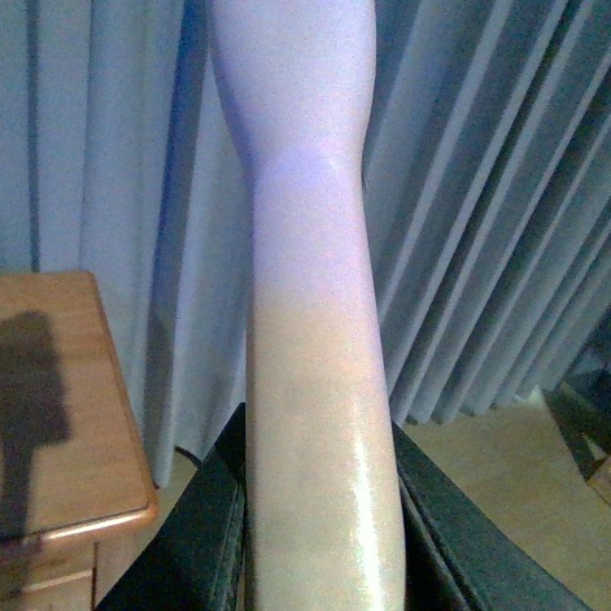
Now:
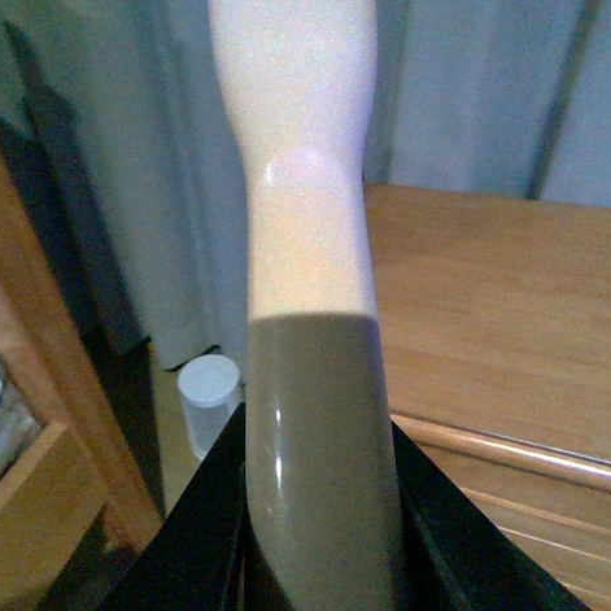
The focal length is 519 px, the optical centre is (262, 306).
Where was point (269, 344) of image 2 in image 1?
moved
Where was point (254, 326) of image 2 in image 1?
moved
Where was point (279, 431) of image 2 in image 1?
moved
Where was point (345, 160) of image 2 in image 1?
moved
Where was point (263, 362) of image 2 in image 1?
moved
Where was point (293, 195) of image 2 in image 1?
moved
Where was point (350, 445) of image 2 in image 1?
moved
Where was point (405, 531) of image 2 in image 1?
on the gripper
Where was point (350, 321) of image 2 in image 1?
moved
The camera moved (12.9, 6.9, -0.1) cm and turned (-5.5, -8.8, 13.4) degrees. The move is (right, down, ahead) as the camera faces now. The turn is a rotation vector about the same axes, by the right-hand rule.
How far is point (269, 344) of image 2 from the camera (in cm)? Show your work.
Same point in image 1: it moved, so can't triangulate
Depth ≈ 8.3 cm
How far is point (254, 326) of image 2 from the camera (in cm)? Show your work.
Same point in image 1: it moved, so can't triangulate
Depth ≈ 8.9 cm
